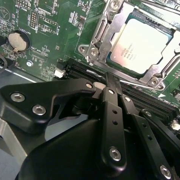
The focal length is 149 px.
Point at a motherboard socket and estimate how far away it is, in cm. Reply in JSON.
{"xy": [96, 35], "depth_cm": 13.8}
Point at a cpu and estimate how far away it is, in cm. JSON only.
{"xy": [144, 45], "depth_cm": 13.4}
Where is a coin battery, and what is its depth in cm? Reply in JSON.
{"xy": [18, 41], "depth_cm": 15.6}
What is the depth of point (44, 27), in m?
0.149
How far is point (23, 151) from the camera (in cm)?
6.0
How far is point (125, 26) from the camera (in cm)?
12.8
